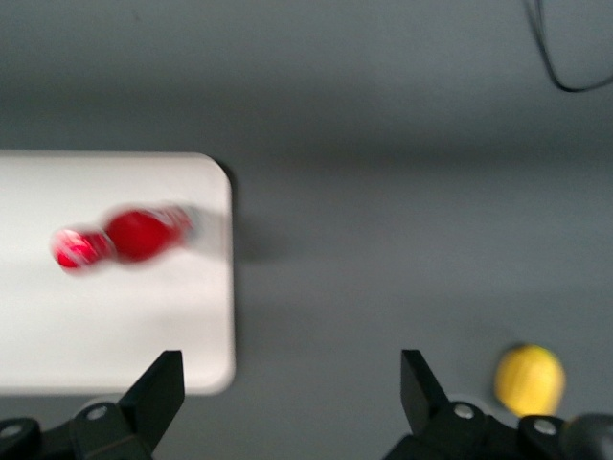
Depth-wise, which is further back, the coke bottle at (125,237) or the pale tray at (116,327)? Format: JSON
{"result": "pale tray"}
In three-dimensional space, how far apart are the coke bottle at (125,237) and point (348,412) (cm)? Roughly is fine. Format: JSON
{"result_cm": 32}
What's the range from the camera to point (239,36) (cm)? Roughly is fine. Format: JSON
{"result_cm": 39}
